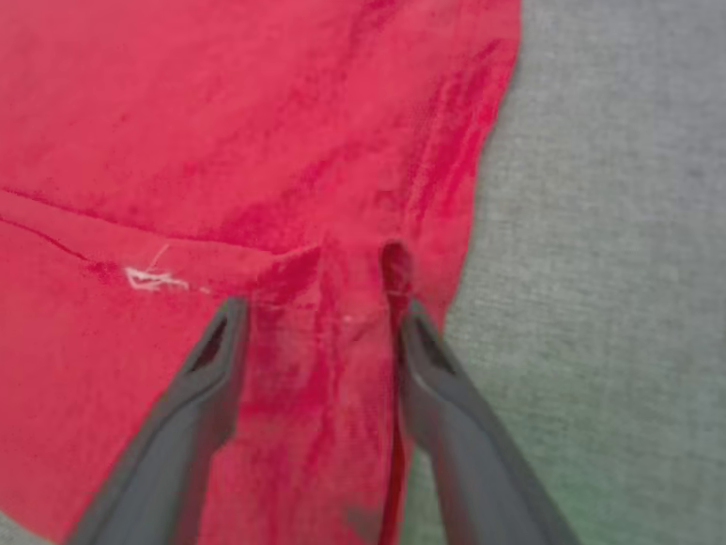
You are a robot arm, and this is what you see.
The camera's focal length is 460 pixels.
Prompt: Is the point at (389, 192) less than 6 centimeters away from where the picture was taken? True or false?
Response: False.

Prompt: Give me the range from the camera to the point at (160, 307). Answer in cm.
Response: Looks like 12.3 centimeters.

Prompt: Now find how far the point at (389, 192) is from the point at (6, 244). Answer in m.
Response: About 0.122 meters apart.

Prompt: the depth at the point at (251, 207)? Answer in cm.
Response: 13.0 centimeters from the camera.

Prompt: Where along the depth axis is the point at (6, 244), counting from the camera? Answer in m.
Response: Approximately 0.135 meters.

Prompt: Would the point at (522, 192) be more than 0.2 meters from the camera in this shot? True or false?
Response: False.

